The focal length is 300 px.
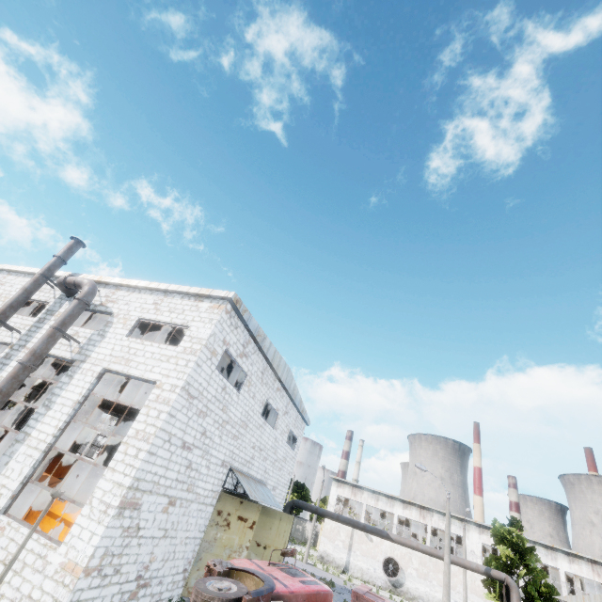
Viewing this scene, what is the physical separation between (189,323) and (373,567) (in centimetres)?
4253

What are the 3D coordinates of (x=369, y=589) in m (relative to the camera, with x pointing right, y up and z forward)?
(2.44, -10.32, 10.77)

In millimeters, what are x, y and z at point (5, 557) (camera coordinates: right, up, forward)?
(-8615, -7464, 8766)

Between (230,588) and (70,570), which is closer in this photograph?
(230,588)

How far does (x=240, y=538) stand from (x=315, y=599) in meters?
9.05

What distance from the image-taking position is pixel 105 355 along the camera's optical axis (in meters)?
12.8

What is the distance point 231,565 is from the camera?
27.0 feet

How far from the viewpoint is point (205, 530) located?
1372 cm

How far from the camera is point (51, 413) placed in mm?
11516

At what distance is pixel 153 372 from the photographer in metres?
11.7

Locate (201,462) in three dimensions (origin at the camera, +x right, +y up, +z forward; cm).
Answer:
(-423, -688, 1284)

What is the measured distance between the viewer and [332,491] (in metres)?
43.0

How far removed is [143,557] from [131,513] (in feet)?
7.01

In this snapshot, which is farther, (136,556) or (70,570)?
(136,556)

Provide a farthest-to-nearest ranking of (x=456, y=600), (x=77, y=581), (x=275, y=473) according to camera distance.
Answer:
(x=456, y=600)
(x=275, y=473)
(x=77, y=581)

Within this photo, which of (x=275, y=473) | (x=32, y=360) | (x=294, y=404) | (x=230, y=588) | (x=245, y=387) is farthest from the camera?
(x=294, y=404)

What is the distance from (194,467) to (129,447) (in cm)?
333

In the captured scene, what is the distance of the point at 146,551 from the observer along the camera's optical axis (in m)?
10.4

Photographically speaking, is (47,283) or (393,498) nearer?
(47,283)

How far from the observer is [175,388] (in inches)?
437

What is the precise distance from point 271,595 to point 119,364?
9561 millimetres

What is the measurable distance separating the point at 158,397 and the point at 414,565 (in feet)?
141

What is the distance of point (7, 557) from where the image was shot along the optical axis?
28.7 ft
